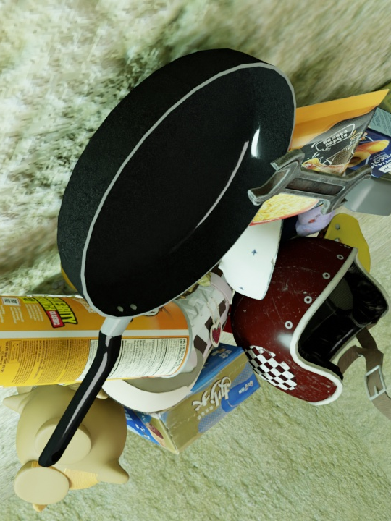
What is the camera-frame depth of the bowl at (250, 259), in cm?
82.3
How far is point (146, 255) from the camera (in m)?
0.465
